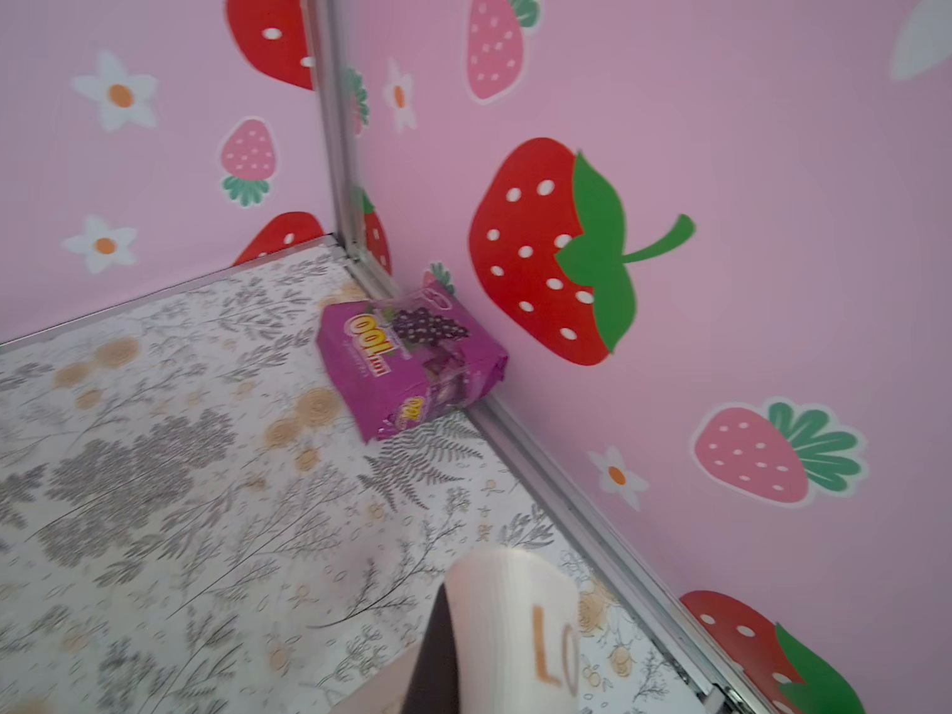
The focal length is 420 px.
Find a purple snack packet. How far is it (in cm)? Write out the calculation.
Location: (414, 359)
Opposite edges: (333, 382), (477, 323)
Size in pixels = sqrt((477 - 333)^2 + (382 - 323)^2) = 156 px
True size ≈ 15.9 cm
Depth = focal length * true size / size in pixels = 420 * 15.9 / 156 = 42.8 cm
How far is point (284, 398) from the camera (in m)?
0.434
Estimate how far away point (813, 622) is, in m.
0.289
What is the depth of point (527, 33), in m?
0.276
